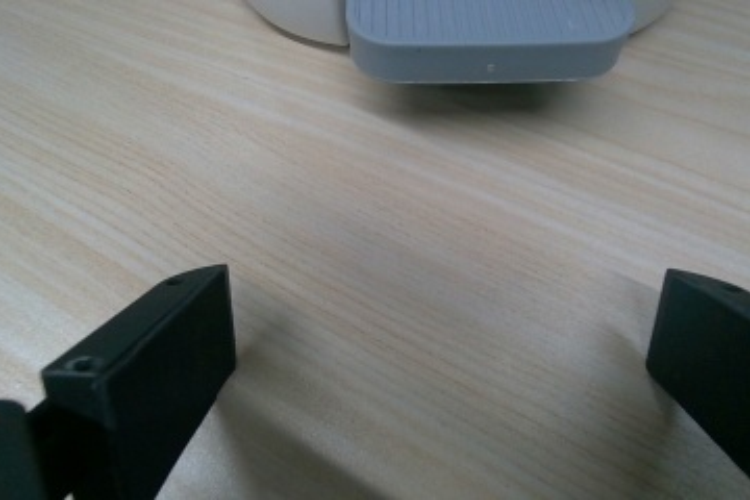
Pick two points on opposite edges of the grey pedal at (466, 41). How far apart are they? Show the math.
Physical size: about 6.1 cm
Edges: (351, 41), (623, 41)
Size in the image = 623 - 351 = 272 px
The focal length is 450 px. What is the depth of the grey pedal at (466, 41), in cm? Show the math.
Distance from the camera = focal length * physical size / size in the image = 450 * 6.1 / 272 = 10.1 cm
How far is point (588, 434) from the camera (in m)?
0.093
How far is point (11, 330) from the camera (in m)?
0.103
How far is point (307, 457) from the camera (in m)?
0.091
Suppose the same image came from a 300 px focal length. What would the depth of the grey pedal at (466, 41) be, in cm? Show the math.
Distance from the camera = focal length * physical size / size in the image = 300 * 6.1 / 272 = 6.7 cm
